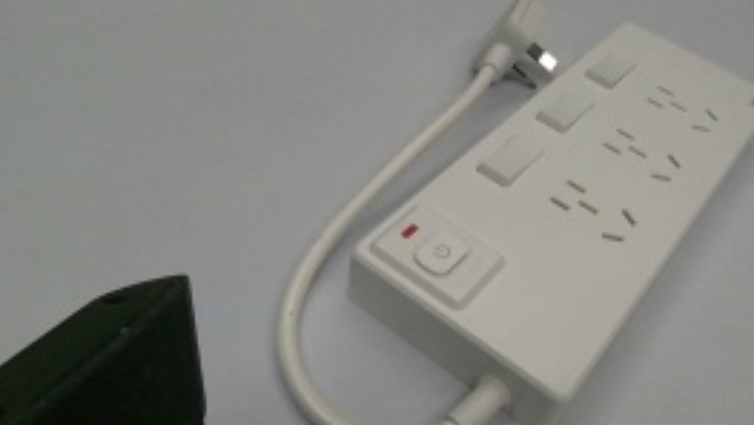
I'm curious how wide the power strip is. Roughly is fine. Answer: 0.08m
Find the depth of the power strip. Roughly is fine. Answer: 0.21m
